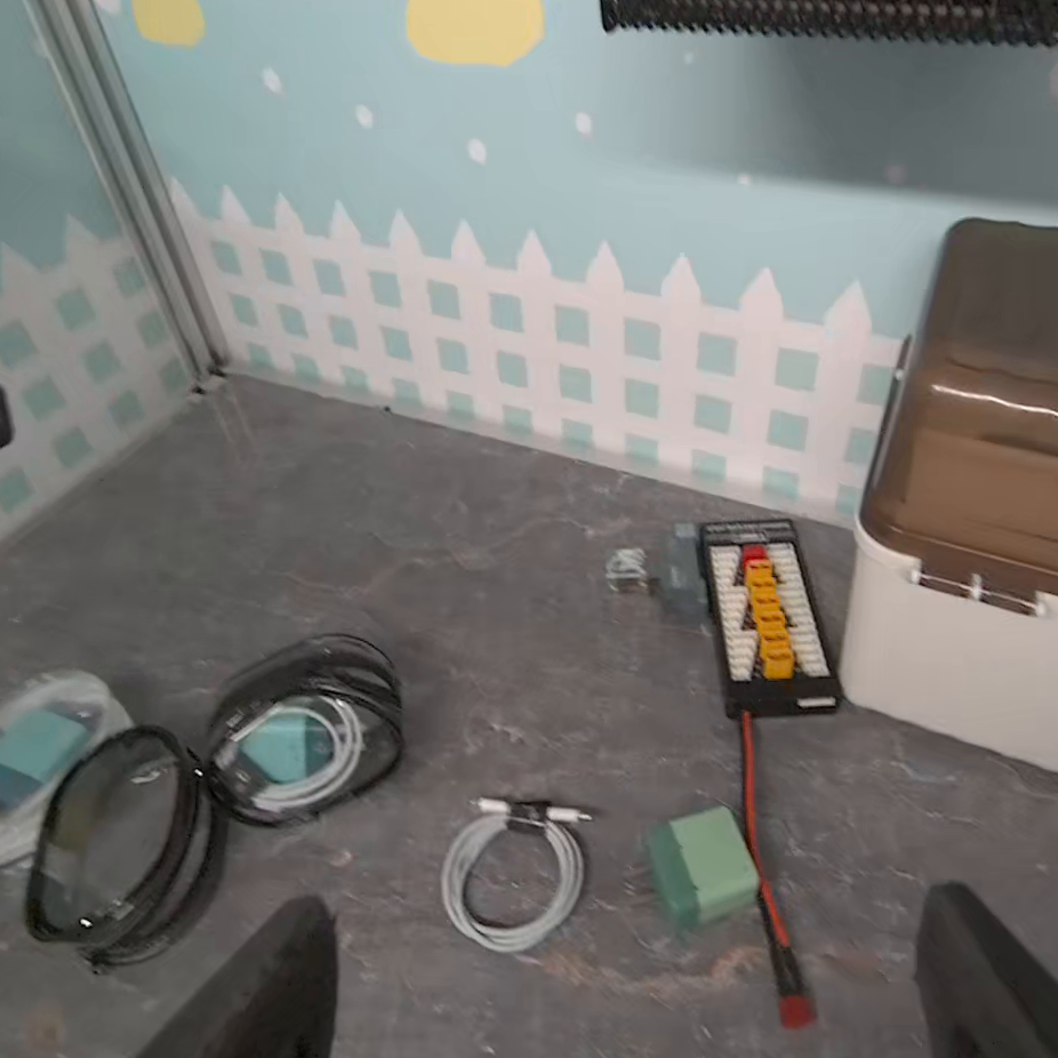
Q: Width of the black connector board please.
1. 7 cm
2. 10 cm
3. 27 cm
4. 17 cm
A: 1. 7 cm
